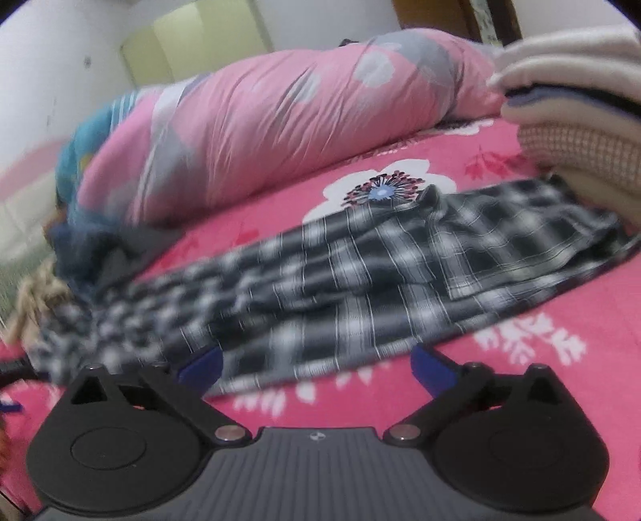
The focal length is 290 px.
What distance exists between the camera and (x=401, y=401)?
19.0 cm

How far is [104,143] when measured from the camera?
1.729ft

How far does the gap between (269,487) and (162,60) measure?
2.357 m

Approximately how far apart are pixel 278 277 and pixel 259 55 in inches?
23.40

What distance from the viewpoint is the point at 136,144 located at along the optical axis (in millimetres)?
522

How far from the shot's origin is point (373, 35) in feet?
5.541

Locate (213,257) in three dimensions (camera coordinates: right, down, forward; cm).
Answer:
(-16.8, -2.8, 46.7)

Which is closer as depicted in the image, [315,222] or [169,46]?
[315,222]

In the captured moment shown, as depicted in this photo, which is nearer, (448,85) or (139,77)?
(448,85)

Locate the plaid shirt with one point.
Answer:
(361, 273)

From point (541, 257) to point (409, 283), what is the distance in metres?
0.142

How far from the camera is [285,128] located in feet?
1.730

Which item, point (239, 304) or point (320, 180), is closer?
point (239, 304)

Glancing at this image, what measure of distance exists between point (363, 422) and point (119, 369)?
0.948 feet

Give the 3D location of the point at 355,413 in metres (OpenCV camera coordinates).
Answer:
(0.027, 0.098, 0.195)

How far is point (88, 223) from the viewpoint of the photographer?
0.536 meters

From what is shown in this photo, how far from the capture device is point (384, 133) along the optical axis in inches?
22.68

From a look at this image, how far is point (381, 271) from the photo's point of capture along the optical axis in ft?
0.975
